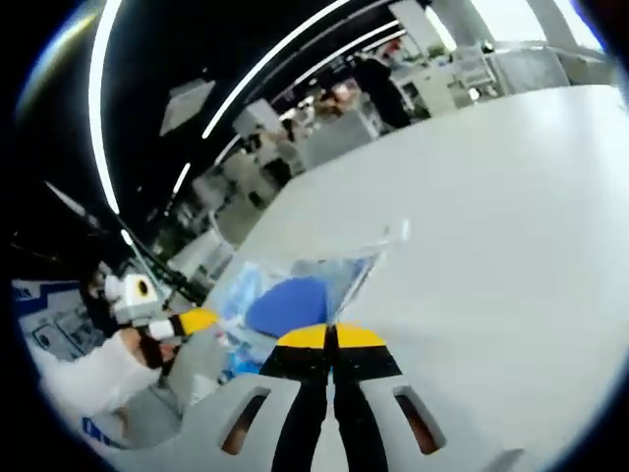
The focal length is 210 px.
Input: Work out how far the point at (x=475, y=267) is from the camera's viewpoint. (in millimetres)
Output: Roughly 220 millimetres from the viewpoint.
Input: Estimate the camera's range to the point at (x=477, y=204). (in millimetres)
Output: The camera is 283 millimetres from the point at (x=477, y=204).
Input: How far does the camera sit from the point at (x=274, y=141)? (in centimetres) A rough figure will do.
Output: About 301 centimetres.
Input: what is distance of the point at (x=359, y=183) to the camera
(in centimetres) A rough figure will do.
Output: It's 60 centimetres away.
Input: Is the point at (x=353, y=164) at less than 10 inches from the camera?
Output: No.
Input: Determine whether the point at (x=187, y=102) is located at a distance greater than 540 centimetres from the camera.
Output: No.
